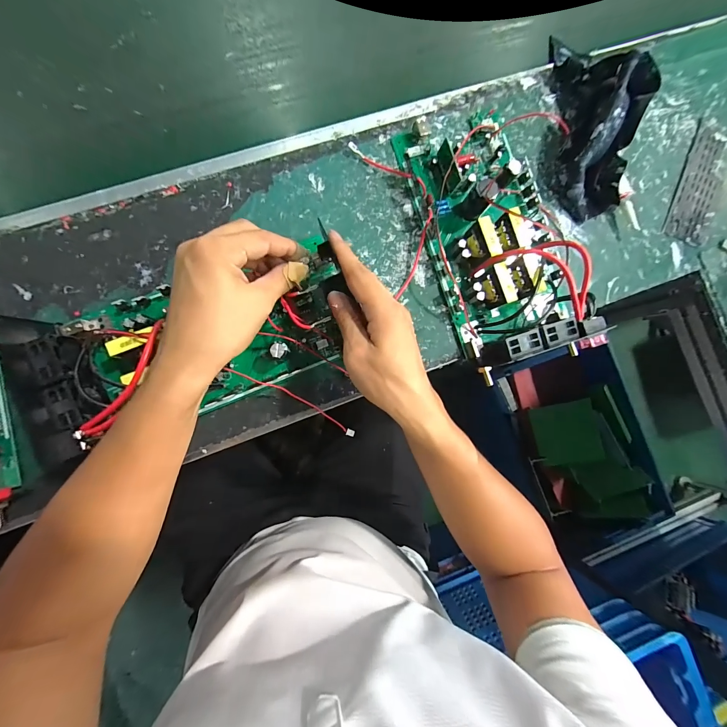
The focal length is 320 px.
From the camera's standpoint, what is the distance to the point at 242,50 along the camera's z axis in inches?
14.12

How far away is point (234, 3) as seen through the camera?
0.356 metres

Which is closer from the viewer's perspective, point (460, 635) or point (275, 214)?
point (460, 635)

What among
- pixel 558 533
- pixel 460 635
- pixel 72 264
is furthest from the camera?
pixel 558 533

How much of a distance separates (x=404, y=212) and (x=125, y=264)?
0.294m

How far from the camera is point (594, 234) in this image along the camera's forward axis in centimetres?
37.4

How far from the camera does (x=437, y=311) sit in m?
0.355

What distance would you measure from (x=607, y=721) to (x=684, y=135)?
1.913 ft

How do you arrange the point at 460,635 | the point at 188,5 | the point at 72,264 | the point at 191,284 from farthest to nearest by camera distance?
the point at 188,5
the point at 72,264
the point at 460,635
the point at 191,284

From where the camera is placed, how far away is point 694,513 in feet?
3.260

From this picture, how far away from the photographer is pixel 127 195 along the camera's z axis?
333 millimetres

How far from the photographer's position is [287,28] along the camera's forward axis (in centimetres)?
36.7

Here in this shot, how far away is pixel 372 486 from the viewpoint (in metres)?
0.493

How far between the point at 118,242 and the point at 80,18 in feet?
0.781

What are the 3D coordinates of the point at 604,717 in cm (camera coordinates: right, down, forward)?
(14.6, 21.5, 19.6)

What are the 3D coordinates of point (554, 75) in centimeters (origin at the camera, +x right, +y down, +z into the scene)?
(22.3, -33.5, 37.6)

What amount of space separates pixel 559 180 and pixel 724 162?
0.729ft

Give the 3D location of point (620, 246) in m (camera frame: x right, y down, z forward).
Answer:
(0.299, -0.137, 0.376)

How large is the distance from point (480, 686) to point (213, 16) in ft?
2.152

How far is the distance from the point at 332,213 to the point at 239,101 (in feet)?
0.561

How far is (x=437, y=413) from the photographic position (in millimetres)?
264

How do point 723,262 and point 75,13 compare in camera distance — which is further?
point 723,262
